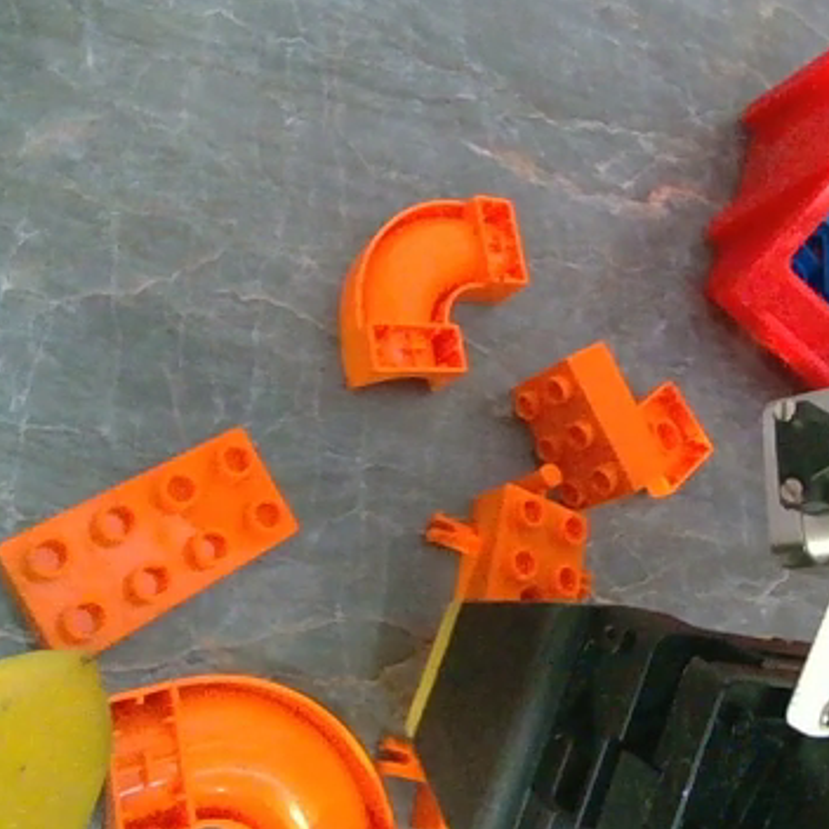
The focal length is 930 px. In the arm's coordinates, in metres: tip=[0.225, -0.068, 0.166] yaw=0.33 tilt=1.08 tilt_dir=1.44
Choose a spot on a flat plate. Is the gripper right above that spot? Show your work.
Flat plate: pixel (142, 533)
Spot straight below the gripper: (128, 755)
Error right in the picture ≈ -0.004 m
Error up in the picture ≈ 0.048 m
Picture right, in the arm's axes = (cos(yaw), sin(yaw)) = (cos(0.33), sin(0.33)) = (0.946, 0.324)
Picture up, in the arm's axes = (-sin(yaw), cos(yaw)) = (-0.324, 0.946)
Move = error right · picture right + error up · picture up = -0.004 · (0.946, 0.324) + 0.048 · (-0.324, 0.946) = (-0.019, 0.044) m
Goal = tip + move = (0.225, -0.068) + (-0.019, 0.044) = (0.206, -0.024) m
Length of the move = √((-0.019)² + 0.044²) = 0.048 m
Lined up (within 0.02 m)? 0.048 ≥ 0.02, so no
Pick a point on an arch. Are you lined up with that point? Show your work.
Arch: pixel (425, 283)
Spot straight below the gripper: (128, 755)
Error right in the picture ≈ 0.067 m
Error up in the picture ≈ 0.139 m
Picture right, in the arm's axes = (cos(yaw), sin(yaw)) = (cos(0.33), sin(0.33)) = (0.946, 0.324)
Picture up, in the arm's axes = (-sin(yaw), cos(yaw)) = (-0.324, 0.946)
Move = error right · picture right + error up · picture up = 0.067 · (0.946, 0.324) + 0.139 · (-0.324, 0.946) = (0.018, 0.153) m
Goal = tip + move = (0.225, -0.068) + (0.018, 0.153) = (0.243, 0.085) m
Length of the move = √(0.018² + 0.153²) = 0.154 m
Lined up (within 0.02 m)? 0.154 ≥ 0.02, so no
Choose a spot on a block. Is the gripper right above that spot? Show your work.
Block: pixel (606, 422)
Spot straight below the gripper: (128, 755)
Error right in the picture ≈ 0.123 m
Error up in the picture ≈ 0.100 m
Picture right, in the arm's axes = (cos(yaw), sin(yaw)) = (cos(0.33), sin(0.33)) = (0.946, 0.324)
Picture up, in the arm's axes = (-sin(yaw), cos(yaw)) = (-0.324, 0.946)
Move = error right · picture right + error up · picture up = 0.123 · (0.946, 0.324) + 0.100 · (-0.324, 0.946) = (0.084, 0.134) m
Goal = tip + move = (0.225, -0.068) + (0.084, 0.134) = (0.309, 0.066) m
Length of the move = √(0.084² + 0.134²) = 0.158 m
Lined up (within 0.02 m)? 0.158 ≥ 0.02, so no
